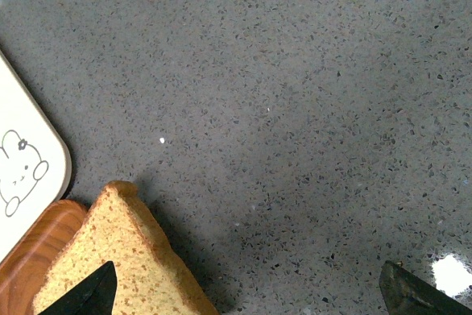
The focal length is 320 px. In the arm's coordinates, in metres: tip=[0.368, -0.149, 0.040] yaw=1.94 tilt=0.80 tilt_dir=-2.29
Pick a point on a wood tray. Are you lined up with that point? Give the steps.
Wood tray: pixel (0, 309)
Where the gripper would land, going straight down: (300, 260)
Gap right in the image ≈ -0.262 m
Gap up in the image ≈ -0.052 m
Image right, in the arm's axes = (cos(yaw), sin(yaw)) = (cos(1.94), sin(1.94)) = (-0.361, 0.933)
Image up, in the arm's axes = (-sin(yaw), cos(yaw)) = (-0.933, -0.361)
Move = gap right · image right + gap up · image up = -0.262 · (-0.361, 0.933) + (-0.052) · (-0.933, -0.361) = (0.143, -0.226) m
Goal = tip + move = (0.368, -0.149) + (0.143, -0.226) = (0.511, -0.375) m
Distance to move = √(0.143² + (-0.226)²) = 0.267 m
Lined up (within 0.02 m)? 0.267 ≥ 0.02, so no
